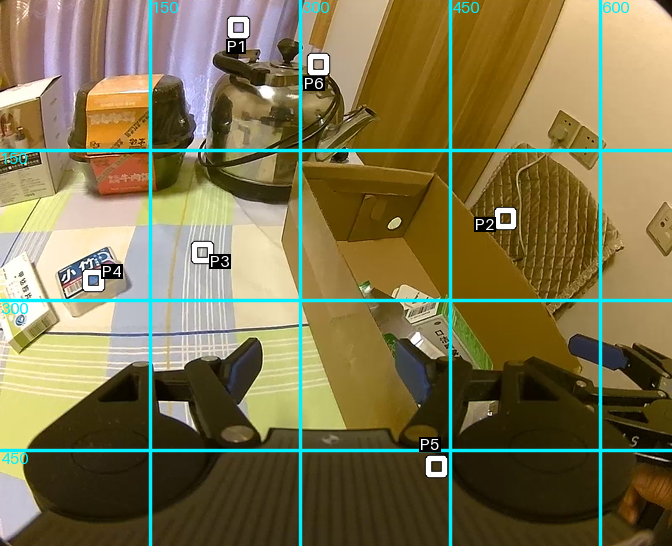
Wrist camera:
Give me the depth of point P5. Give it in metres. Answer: 0.049 metres
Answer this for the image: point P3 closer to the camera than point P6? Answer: yes
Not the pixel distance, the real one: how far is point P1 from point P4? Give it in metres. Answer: 1.281 metres
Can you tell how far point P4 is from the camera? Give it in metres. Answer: 0.274 metres
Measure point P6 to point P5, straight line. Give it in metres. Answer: 1.020 metres
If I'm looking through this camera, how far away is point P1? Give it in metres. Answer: 1.007 metres
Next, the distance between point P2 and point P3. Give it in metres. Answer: 0.752 metres
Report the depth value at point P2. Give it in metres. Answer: 0.754 metres
